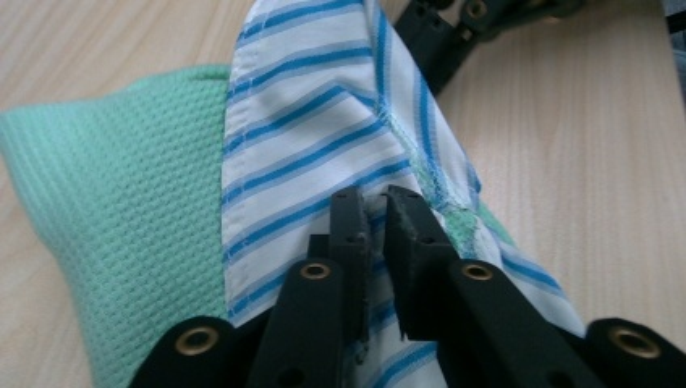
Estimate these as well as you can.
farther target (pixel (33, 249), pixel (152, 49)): pixel (152, 49)
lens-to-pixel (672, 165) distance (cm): 15.3
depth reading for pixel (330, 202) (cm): 9.2
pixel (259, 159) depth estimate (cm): 9.4
